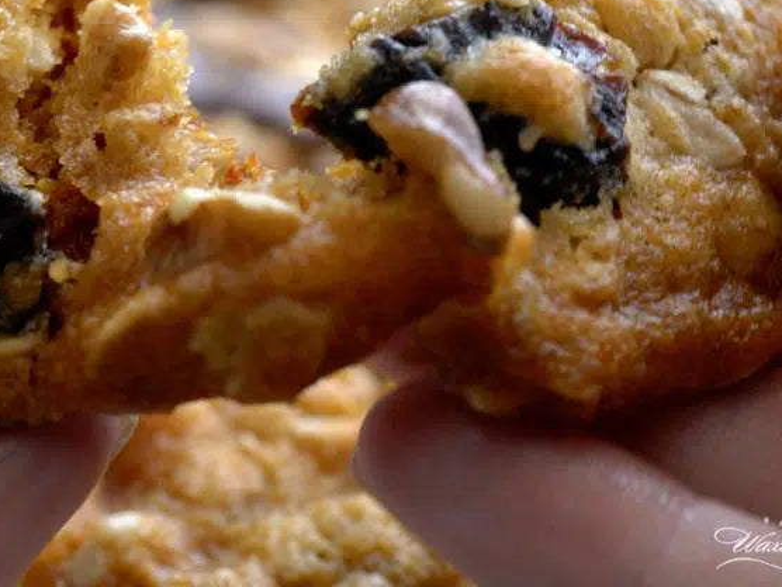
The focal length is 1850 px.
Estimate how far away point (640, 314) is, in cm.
14.7
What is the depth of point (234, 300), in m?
0.138
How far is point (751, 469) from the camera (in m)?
0.156
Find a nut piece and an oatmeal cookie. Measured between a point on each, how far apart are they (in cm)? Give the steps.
Nut piece: pixel (447, 158), depth ≈ 13.6 cm
Oatmeal cookie: pixel (76, 178), depth ≈ 15.4 cm
Offset in the image plane ≈ 2.8 cm
Depth offset = 15.4 − 13.6 = 1.8 cm
Distance = √(offset in the image plane² + depth offset²) = √(2.8² + 1.8²) = 3.3 cm
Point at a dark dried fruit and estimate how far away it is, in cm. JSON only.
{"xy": [498, 128], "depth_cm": 14.2}
